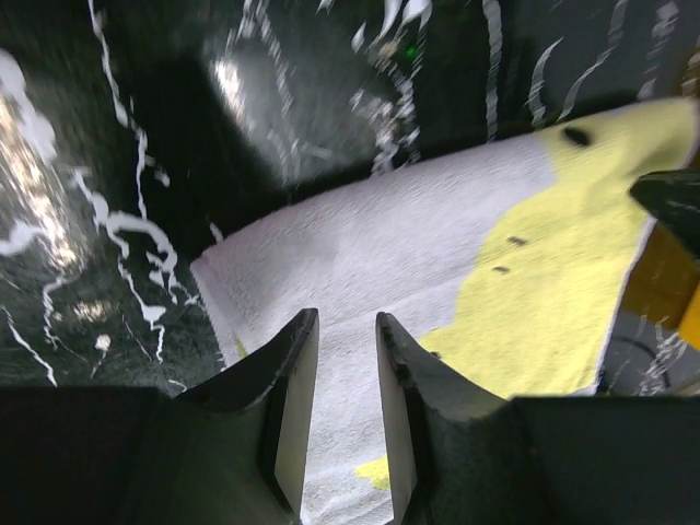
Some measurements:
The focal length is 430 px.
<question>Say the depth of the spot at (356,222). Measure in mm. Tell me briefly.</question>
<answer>About 175 mm from the camera.</answer>
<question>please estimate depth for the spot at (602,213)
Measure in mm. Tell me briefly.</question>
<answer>The camera is 234 mm from the spot at (602,213).</answer>
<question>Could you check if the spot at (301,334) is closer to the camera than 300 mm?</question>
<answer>Yes.</answer>
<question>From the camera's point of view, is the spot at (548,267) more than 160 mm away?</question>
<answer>Yes.</answer>
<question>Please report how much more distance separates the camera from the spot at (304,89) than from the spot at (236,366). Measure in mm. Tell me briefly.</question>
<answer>54 mm, approximately.</answer>
